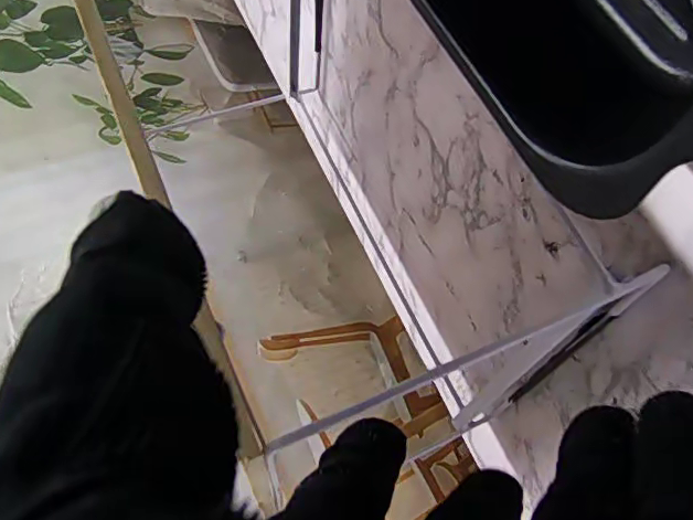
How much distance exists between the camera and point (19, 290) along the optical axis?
74.9 centimetres

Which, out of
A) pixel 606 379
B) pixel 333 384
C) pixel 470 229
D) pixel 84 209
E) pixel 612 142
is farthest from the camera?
pixel 84 209

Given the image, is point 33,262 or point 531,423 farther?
point 33,262

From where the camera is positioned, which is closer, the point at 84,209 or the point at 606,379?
the point at 606,379

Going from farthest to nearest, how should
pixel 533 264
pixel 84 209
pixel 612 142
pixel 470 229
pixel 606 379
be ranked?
1. pixel 84 209
2. pixel 470 229
3. pixel 533 264
4. pixel 606 379
5. pixel 612 142

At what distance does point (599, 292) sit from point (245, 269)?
584 millimetres

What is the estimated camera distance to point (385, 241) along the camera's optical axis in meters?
0.55

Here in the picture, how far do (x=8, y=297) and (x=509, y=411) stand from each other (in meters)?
0.60

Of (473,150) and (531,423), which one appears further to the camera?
(531,423)

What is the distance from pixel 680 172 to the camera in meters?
0.22

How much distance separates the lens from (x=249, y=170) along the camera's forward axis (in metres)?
0.90

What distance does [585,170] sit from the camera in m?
0.18

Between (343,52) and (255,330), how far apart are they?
15.55 inches

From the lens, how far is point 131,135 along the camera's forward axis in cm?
24.7

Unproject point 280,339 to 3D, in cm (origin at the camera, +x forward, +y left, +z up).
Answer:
(77.5, 8.0, -10.0)

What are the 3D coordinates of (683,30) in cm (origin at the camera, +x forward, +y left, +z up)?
(19.4, -11.5, 7.8)

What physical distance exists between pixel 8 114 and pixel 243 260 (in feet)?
1.28

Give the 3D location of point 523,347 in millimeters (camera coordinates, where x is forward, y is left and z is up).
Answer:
(369, -111, -54)

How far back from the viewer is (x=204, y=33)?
1018 millimetres

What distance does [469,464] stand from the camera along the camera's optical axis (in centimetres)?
73.9

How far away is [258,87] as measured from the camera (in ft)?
3.21

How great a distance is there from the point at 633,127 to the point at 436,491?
614mm

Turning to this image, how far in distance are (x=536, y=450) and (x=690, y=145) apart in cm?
32.0
